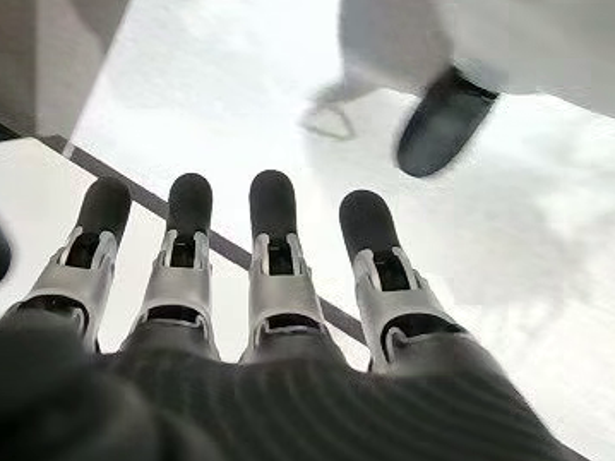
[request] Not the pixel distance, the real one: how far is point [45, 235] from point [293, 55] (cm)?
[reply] Roughly 30.9 cm.
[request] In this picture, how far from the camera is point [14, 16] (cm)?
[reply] Depth: 54.2 cm.
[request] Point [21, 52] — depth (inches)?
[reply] Roughly 21.6 in.
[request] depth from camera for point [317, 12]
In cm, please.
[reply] Maybe 51.7 cm.
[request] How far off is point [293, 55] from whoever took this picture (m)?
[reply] Roughly 0.528 m.
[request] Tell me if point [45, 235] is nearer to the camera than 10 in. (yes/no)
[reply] No.
